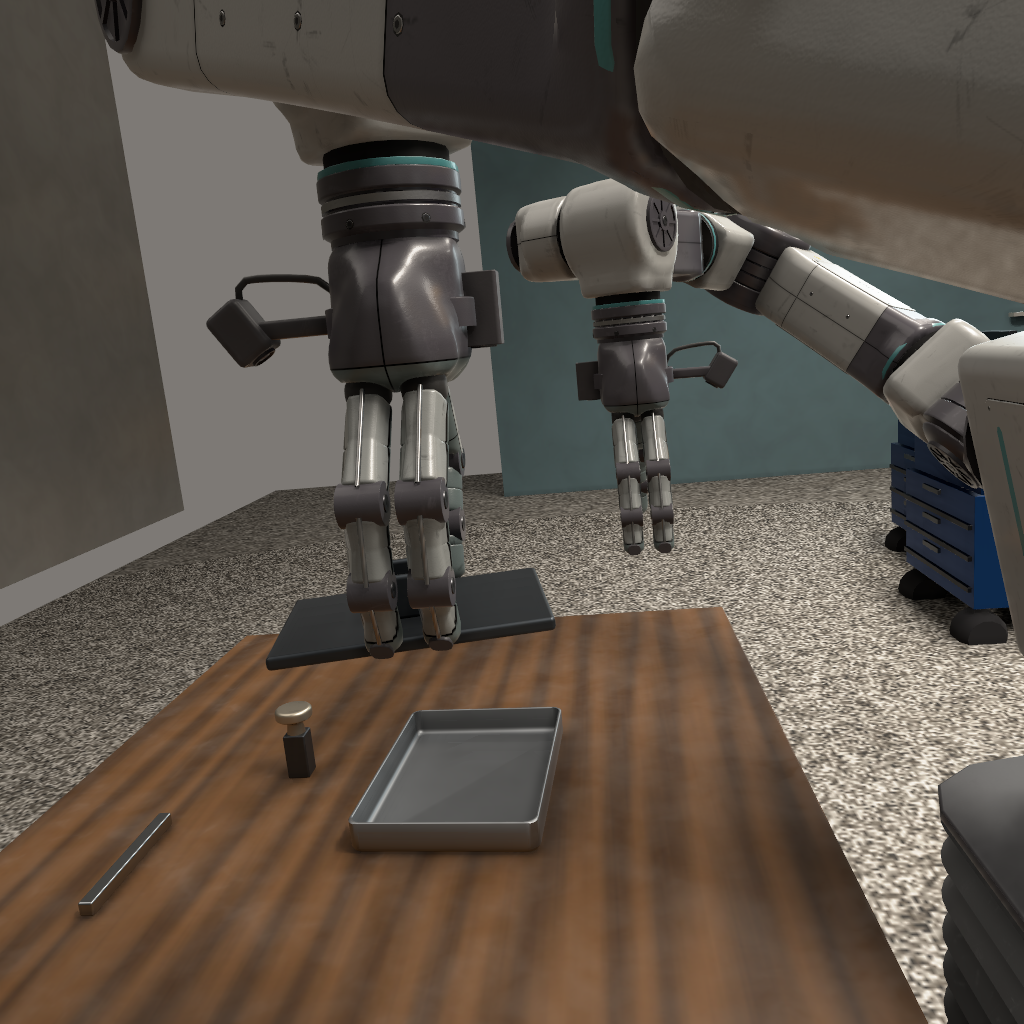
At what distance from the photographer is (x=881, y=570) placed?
4217mm

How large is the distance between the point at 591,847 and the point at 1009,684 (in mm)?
2688

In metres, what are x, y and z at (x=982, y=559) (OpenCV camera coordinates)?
(1.737, 0.175, 3.183)

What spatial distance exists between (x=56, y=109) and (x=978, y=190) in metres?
7.974

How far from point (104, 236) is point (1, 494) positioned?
2.599 m

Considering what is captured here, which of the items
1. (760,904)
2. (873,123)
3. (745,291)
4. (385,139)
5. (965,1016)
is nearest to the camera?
(873,123)

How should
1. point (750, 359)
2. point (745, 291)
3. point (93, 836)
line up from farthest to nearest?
point (750, 359) → point (745, 291) → point (93, 836)

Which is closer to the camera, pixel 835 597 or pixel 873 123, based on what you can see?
pixel 873 123

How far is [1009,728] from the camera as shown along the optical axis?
8.388ft

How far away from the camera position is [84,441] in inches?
260.68

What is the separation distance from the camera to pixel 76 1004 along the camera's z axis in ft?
1.874

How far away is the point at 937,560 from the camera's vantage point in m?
3.539

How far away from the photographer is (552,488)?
23.540 feet

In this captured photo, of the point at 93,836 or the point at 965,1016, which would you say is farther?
the point at 93,836

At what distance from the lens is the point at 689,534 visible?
5315 millimetres

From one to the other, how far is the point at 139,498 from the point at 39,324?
1.709m

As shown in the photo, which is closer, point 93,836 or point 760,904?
point 760,904

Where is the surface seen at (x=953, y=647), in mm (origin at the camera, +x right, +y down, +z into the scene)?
(1636, 502, 3195)

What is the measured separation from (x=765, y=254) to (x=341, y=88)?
83.8 centimetres

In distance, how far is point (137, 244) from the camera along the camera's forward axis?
7.629 metres

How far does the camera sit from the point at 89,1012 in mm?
563

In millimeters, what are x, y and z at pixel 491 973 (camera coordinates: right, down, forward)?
(-13, 302, 564)

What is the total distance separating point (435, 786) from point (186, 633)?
3.793 meters
